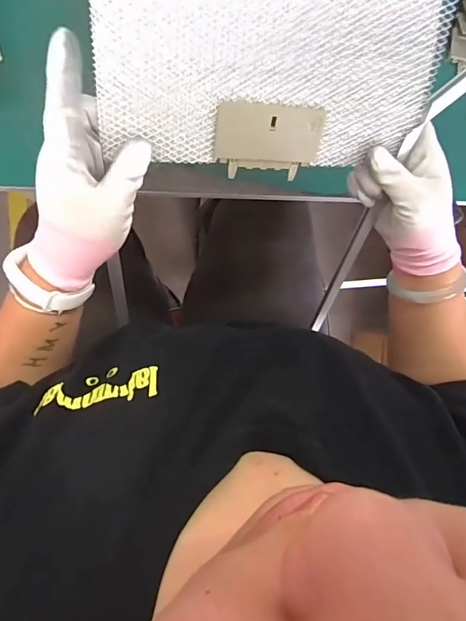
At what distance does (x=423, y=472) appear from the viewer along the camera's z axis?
0.262m

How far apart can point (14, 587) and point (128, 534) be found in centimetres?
5.4

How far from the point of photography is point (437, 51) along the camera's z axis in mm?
317

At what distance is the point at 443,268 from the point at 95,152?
0.322 metres

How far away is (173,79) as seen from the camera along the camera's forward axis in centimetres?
29.0

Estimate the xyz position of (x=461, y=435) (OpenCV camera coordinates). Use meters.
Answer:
(0.159, 0.087, 0.293)

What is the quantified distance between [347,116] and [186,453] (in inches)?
10.92

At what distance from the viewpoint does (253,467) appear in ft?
0.912

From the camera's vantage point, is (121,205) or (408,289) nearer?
(121,205)

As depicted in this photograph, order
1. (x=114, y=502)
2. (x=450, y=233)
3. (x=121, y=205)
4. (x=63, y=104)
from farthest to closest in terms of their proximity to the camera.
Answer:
(x=450, y=233), (x=121, y=205), (x=63, y=104), (x=114, y=502)

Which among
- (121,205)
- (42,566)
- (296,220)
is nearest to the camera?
(42,566)

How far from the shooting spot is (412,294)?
420 mm

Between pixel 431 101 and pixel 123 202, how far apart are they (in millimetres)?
254

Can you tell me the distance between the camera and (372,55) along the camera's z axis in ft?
1.027

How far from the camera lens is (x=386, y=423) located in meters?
0.295

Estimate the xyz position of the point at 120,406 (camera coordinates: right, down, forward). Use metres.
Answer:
(-0.078, 0.067, 0.293)

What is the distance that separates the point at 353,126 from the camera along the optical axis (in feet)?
1.102

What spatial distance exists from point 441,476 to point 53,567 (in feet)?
0.738

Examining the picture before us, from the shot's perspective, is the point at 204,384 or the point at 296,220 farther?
the point at 296,220

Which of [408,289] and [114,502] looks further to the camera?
[408,289]

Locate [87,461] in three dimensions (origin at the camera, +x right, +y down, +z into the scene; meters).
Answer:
(-0.087, 0.091, 0.252)

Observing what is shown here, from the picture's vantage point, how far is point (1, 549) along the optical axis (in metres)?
0.205

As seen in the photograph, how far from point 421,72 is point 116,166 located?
24.3 cm
